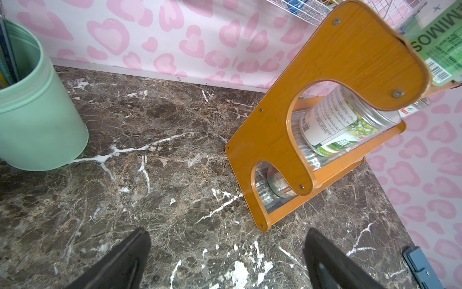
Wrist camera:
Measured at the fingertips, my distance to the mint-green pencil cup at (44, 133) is 10.0 inches.
